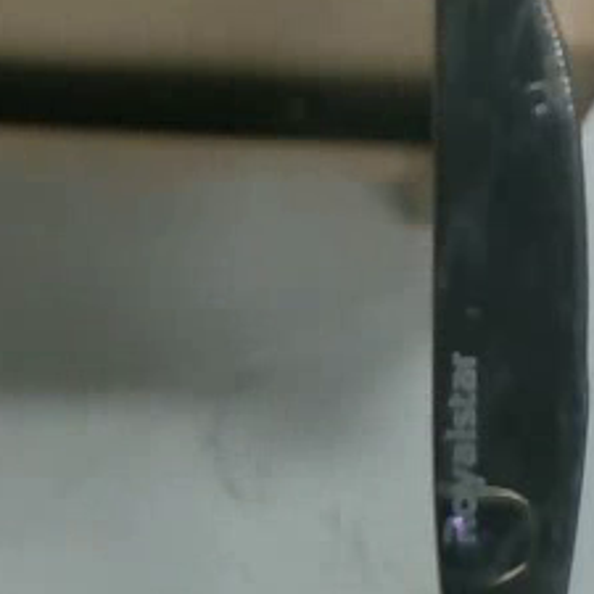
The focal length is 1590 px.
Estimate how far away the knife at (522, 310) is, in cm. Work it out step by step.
Actual size ≈ 1.7 cm
Edges: (433, 311), (586, 310)
Apparent size = √((586 - 433)² + (311 - 310)²) = 153 px
Depth = focal length × actual size / apparent size = 1590 × 1.7 / 153 = 17.7 cm
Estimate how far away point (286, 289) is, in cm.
38.3
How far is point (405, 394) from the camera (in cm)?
38.0
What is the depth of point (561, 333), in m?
0.175
